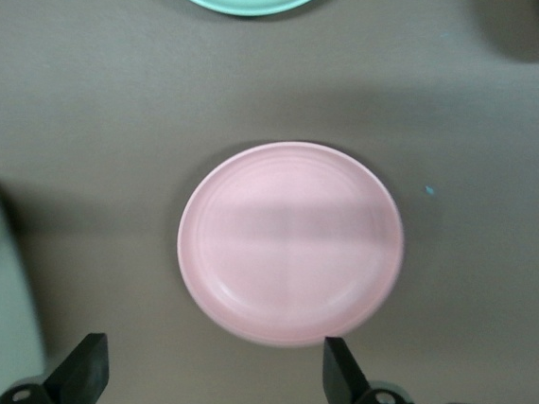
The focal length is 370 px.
Does the pink plate near (291, 242) appear on the left or right relative to the tool tip? Right.
Gripper frame: the blue plate near (250, 1)'s up/down offset from the tool axis? 214 mm up.
Work out how far left or right the blue plate near (250, 1) is from the claw. 18 mm right.
In the image, to point at the pink plate near (291, 242), up or down for the end effector? Up.
How far is it, along the gripper's heading, from the fingertips to the blue plate near (250, 1)? 128 mm.
